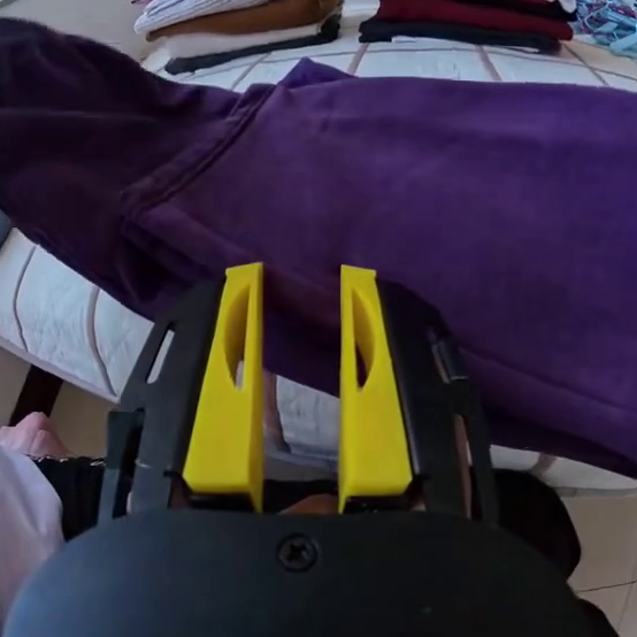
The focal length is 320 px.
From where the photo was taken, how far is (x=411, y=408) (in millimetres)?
74

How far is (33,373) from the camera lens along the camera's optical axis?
2.888 feet

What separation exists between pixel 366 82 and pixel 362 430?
0.265 metres

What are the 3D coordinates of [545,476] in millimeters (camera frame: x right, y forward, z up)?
(154, 174, -106)

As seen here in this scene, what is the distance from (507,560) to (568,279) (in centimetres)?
15.6

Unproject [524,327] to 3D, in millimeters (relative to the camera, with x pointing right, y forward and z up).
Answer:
(102, 142, -4)

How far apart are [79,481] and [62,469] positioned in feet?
0.108

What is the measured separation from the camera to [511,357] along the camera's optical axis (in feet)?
0.454

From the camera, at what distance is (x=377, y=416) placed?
0.239ft

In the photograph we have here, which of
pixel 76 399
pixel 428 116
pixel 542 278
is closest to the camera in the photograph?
pixel 542 278

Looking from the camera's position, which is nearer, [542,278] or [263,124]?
[542,278]

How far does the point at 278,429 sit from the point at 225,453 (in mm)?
168

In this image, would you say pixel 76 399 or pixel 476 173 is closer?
pixel 476 173

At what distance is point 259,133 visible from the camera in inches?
9.22

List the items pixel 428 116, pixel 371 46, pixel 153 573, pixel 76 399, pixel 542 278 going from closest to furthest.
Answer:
pixel 153 573
pixel 542 278
pixel 428 116
pixel 371 46
pixel 76 399

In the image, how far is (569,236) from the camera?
0.151 metres

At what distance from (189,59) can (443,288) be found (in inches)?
26.86

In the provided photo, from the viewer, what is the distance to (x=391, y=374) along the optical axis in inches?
3.21

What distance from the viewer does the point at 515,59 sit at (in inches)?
12.53

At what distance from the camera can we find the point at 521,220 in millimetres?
161

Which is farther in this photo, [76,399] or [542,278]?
[76,399]

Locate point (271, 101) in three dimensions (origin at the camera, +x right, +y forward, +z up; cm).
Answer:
(-4.0, 24.8, 19.1)
